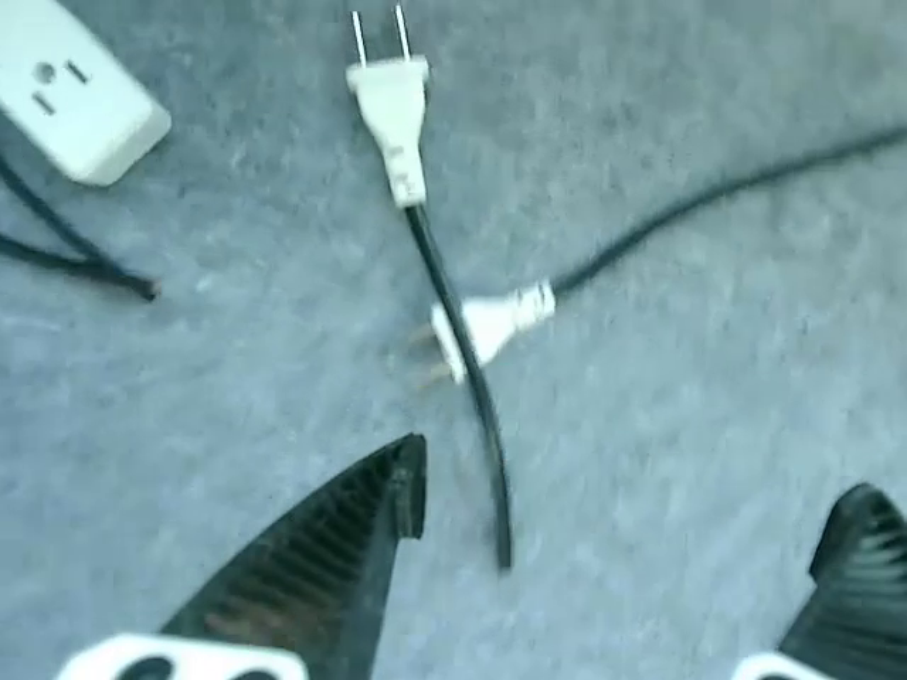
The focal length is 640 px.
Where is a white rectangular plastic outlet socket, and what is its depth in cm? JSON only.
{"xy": [67, 91], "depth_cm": 17.8}
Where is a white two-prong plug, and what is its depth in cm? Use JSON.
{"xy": [496, 319], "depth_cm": 20.9}
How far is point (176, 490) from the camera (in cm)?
20.7
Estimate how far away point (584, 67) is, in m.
0.201
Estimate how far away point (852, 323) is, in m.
0.225
